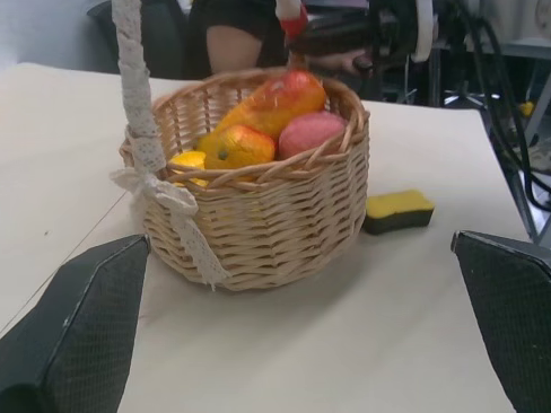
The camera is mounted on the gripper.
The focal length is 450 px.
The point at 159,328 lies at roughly 31 centimeters from the camera.
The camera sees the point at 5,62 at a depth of 74 centimeters.
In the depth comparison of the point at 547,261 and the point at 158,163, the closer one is the point at 547,261.
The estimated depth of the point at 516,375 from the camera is 8 centimeters.
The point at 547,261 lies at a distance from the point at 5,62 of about 88 centimeters.
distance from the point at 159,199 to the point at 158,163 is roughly 2 centimeters
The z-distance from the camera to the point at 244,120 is 37 centimeters.
